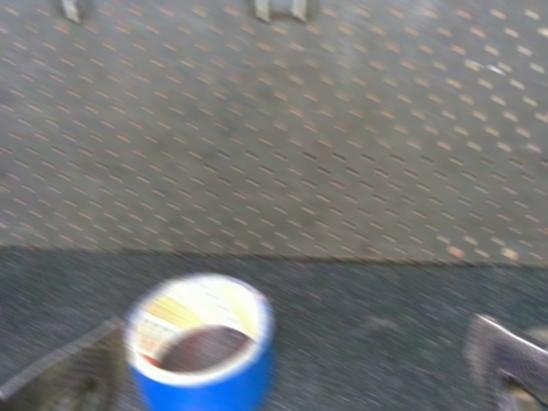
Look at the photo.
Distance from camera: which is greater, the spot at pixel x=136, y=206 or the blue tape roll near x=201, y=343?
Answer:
The spot at pixel x=136, y=206.
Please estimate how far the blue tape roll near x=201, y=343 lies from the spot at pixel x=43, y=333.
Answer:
About 12.6 cm.
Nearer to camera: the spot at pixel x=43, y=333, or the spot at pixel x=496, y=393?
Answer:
The spot at pixel x=496, y=393.
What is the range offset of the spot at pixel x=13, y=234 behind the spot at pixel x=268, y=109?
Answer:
About 8.5 cm.
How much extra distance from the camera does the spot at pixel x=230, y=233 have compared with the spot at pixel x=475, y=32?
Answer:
About 9.5 cm.
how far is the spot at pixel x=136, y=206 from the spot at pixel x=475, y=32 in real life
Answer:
About 33.1 cm.
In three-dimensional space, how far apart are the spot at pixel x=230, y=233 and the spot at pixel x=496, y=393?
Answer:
About 30.4 cm.
